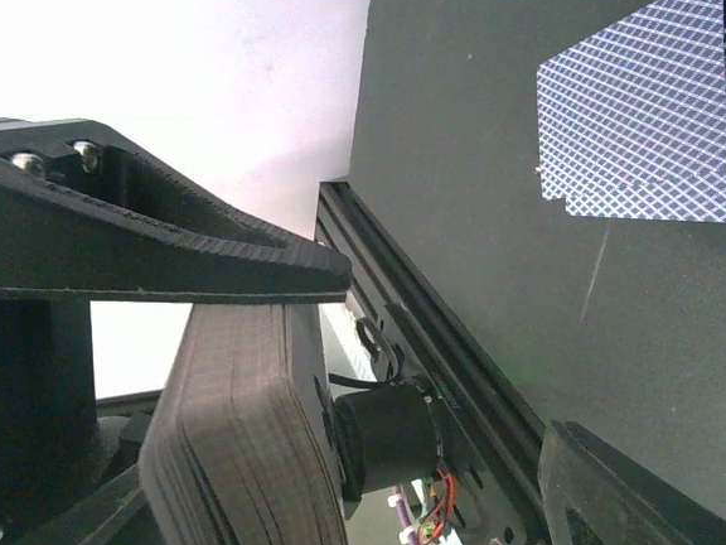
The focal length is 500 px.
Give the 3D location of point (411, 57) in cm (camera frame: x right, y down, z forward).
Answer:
(3.4, -14.9, 34.2)

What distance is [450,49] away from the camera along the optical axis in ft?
0.967

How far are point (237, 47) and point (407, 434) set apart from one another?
1.215 ft

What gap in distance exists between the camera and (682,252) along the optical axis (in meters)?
0.168

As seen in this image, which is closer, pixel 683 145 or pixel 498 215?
pixel 683 145

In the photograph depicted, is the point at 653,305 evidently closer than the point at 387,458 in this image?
Yes

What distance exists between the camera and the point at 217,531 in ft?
0.196

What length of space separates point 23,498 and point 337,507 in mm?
72

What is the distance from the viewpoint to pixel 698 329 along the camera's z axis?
16.4 cm

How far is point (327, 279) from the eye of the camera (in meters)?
0.087

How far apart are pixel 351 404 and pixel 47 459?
217 mm

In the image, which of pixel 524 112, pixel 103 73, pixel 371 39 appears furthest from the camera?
pixel 103 73

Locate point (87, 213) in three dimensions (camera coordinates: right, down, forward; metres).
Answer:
(-0.044, -0.009, 0.078)

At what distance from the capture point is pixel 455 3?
0.285 metres

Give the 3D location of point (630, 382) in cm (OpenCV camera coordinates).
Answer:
(10.6, 4.4, 19.3)

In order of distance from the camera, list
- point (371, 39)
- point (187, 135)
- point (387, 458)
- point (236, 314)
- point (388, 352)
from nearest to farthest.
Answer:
1. point (236, 314)
2. point (387, 458)
3. point (388, 352)
4. point (371, 39)
5. point (187, 135)

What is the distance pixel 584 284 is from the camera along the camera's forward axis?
0.211 meters

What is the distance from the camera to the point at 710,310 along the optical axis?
16.1 centimetres

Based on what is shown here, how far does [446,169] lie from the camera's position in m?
0.310

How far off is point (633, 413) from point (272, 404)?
7.14 inches

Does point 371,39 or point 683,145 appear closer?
point 683,145

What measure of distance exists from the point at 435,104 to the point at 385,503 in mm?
338

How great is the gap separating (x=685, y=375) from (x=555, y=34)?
0.151 m
